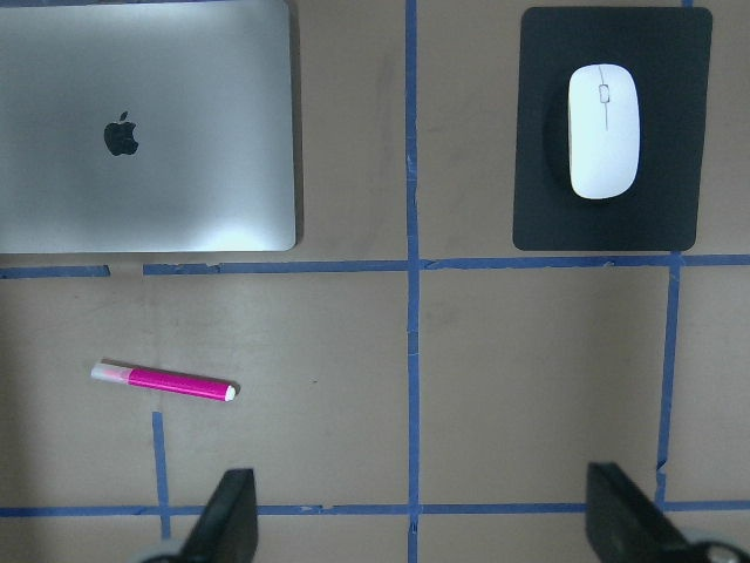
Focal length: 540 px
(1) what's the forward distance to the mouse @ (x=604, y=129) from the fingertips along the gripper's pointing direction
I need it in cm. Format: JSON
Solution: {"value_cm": 30.5}
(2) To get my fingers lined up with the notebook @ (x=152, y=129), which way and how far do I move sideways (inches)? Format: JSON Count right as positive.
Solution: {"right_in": -8.2}
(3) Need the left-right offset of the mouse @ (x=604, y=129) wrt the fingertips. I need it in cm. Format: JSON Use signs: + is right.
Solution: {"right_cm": 17.1}
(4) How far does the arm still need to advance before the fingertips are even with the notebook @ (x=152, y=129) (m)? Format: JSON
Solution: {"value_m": 0.325}
